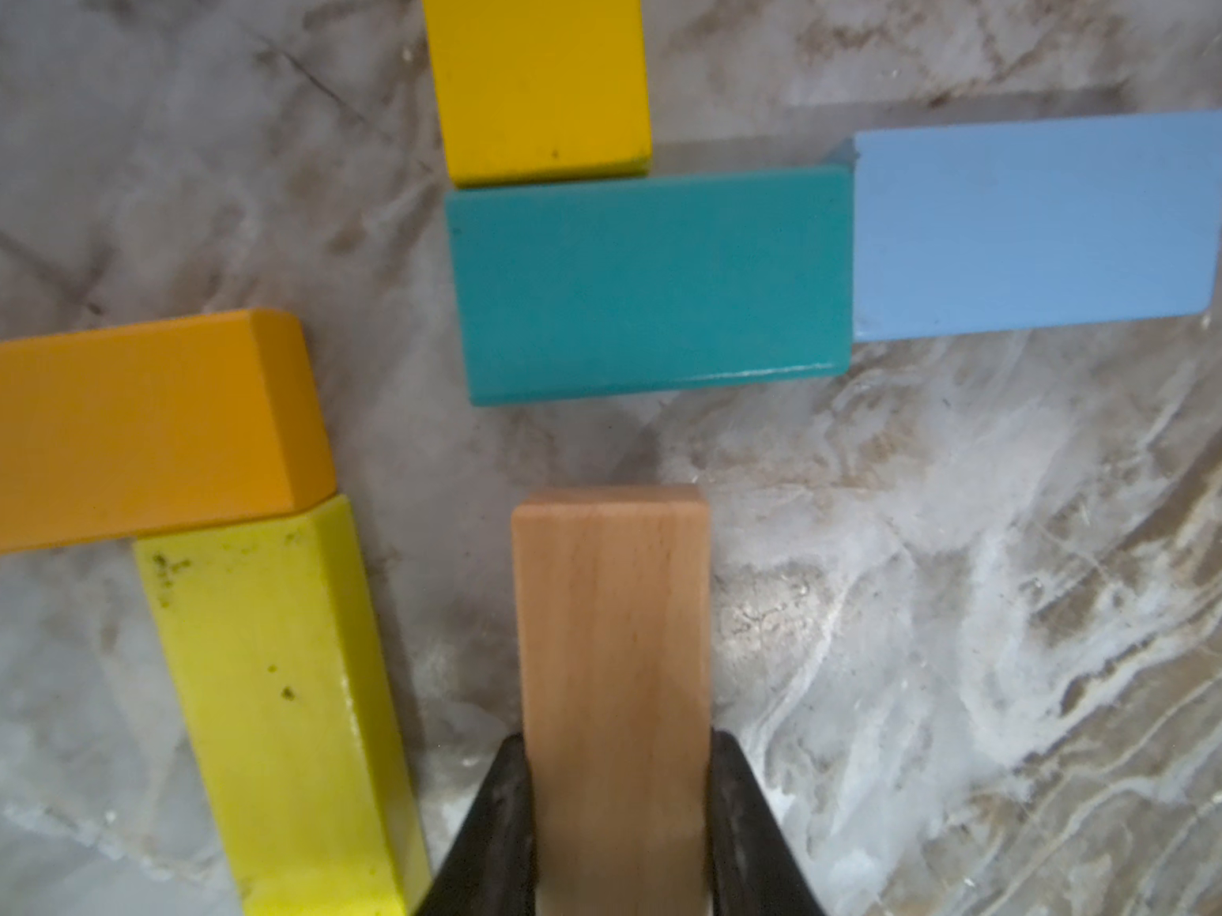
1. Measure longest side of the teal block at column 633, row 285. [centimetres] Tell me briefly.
Probably 5.9 cm.
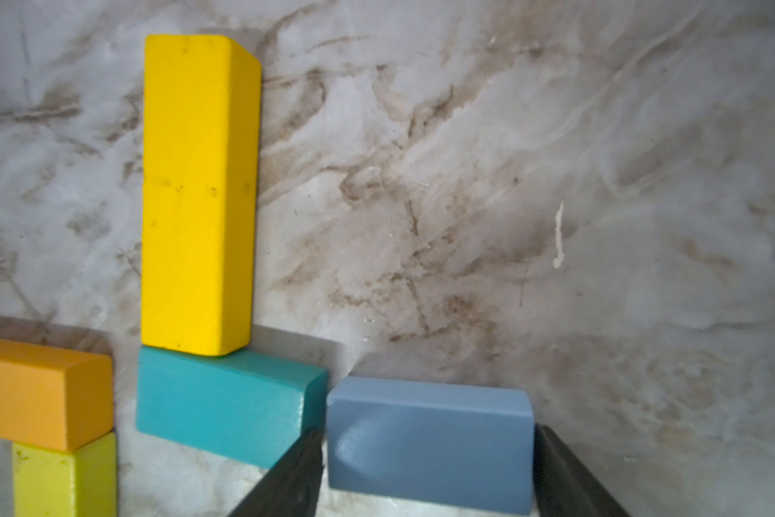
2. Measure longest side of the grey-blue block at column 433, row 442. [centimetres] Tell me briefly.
Probably 5.8 cm.
